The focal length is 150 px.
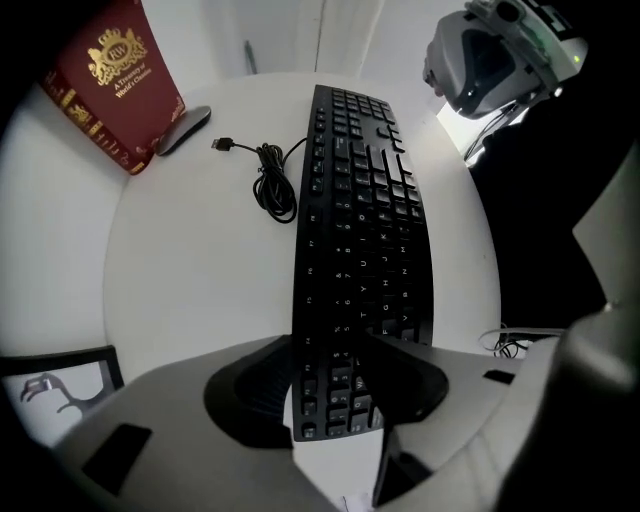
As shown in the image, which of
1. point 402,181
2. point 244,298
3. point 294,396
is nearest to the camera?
point 294,396

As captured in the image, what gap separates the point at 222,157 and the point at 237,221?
0.096 m

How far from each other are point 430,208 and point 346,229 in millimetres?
131

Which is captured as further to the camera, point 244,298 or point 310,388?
point 244,298

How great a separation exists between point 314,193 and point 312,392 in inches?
6.21

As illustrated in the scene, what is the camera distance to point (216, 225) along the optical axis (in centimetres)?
12.8

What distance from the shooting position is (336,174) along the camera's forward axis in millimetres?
127

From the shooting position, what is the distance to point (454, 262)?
0.150 m

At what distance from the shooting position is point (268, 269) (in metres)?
0.126

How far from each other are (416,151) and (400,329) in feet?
0.822

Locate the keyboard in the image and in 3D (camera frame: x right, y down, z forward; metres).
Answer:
(360,231), at (0.031, -0.021, 0.120)

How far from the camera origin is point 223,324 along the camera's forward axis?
0.112m

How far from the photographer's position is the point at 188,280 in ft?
0.377

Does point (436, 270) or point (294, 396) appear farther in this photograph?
point (436, 270)

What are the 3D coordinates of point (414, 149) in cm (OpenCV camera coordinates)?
(14.4, -16.9, 18.4)

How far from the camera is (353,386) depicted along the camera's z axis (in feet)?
0.307

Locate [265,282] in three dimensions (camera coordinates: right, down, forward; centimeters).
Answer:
(-4.8, 2.1, 12.4)

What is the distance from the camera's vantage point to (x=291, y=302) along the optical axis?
123 mm
